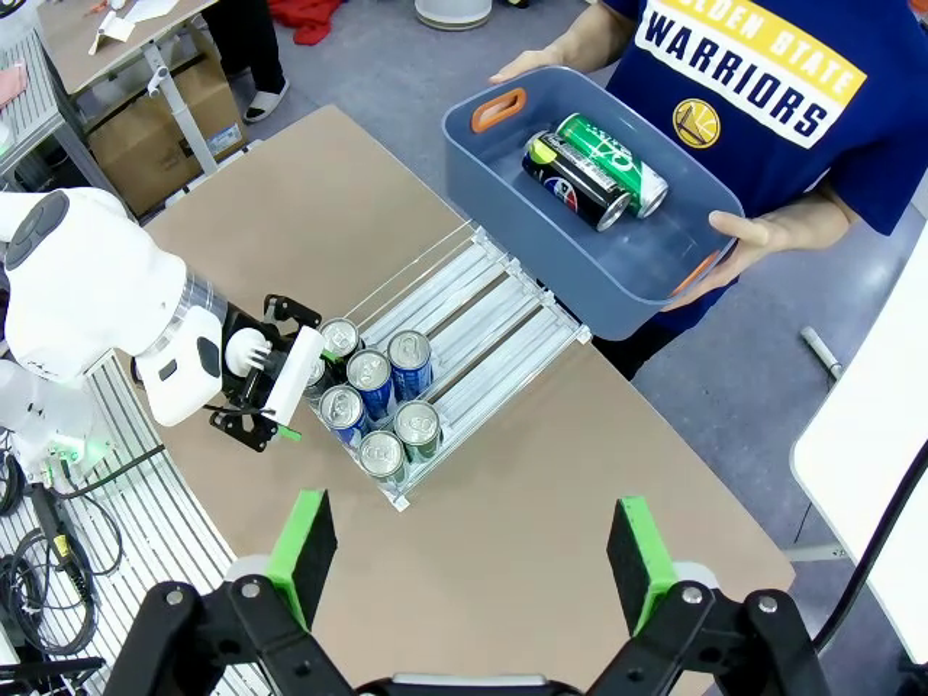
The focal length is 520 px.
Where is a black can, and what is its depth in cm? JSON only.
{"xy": [574, 180], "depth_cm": 52.6}
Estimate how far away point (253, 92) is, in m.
2.046
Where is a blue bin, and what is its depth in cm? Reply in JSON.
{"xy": [524, 221], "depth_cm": 49.5}
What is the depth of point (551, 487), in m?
0.699
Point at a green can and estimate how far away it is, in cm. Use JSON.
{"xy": [632, 174], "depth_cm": 51.9}
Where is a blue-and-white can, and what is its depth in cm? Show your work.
Pixel: (408, 351)
Endpoints: (392, 368), (430, 360)
Size in pixels = sqrt((430 - 392)^2 + (368 - 360)^2) = 39 px
Physical size: about 4.6 cm
Distance from the camera = focal length * physical size / size in pixels = 520 * 4.6 / 39 = 61.3 cm
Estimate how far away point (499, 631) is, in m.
0.631
